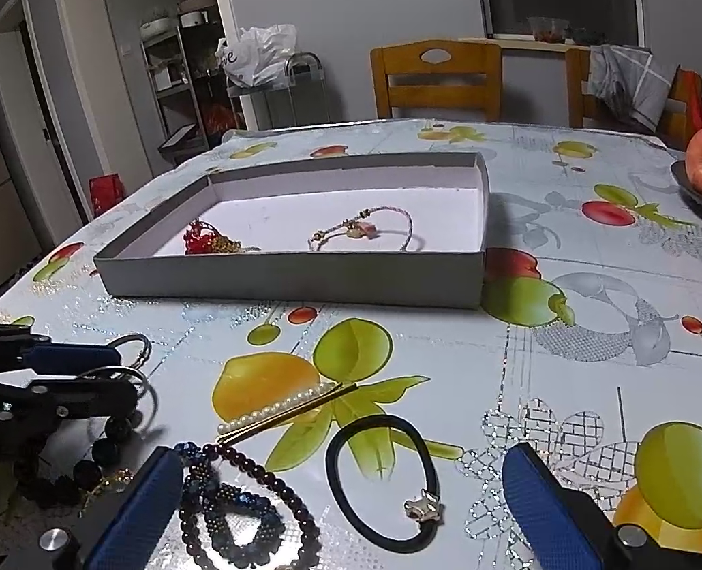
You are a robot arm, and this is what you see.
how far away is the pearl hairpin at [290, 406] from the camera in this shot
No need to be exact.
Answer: around 0.19m
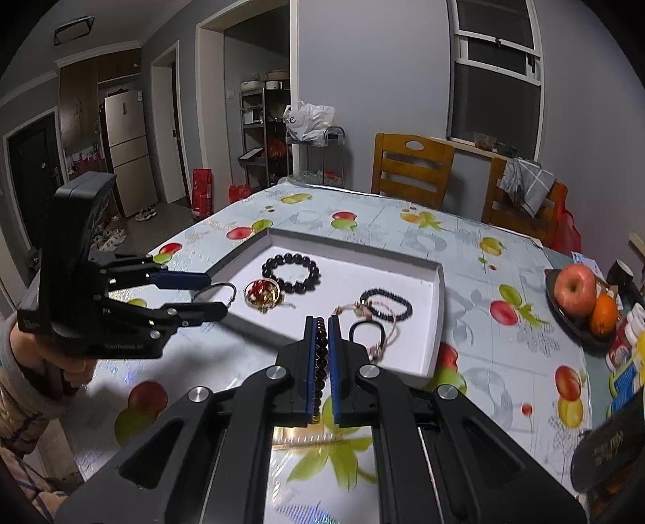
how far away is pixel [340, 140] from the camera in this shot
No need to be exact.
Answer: around 1.23m
